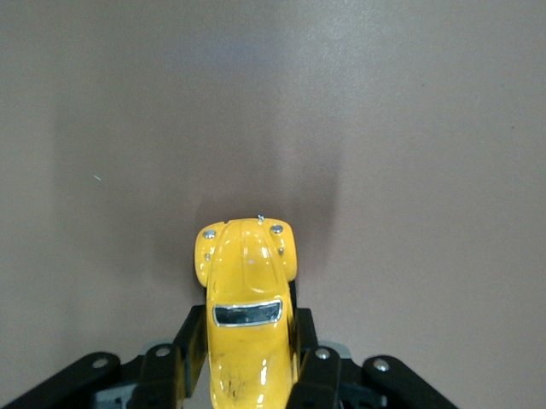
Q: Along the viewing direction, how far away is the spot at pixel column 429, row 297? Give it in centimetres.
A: 17.4
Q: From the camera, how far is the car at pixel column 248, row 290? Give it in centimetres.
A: 13.5
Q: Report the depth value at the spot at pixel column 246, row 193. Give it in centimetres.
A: 16.4
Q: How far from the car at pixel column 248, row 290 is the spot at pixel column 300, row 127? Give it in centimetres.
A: 8.1
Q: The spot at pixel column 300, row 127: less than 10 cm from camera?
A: nope
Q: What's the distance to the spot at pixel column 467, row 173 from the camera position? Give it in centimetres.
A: 16.7
